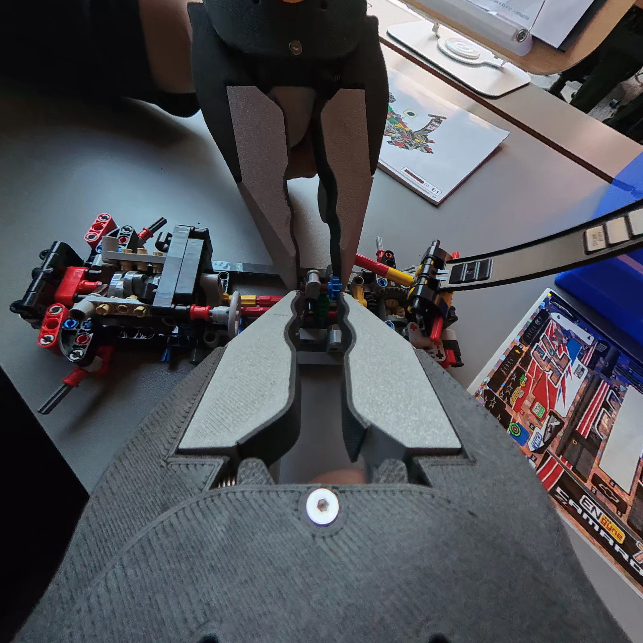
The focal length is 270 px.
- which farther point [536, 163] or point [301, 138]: point [536, 163]
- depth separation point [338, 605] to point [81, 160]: 17.7 cm
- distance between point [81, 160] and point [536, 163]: 48.3 cm
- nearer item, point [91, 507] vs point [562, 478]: point [91, 507]
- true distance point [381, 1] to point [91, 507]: 81.2 cm
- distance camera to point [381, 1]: 51.5 cm
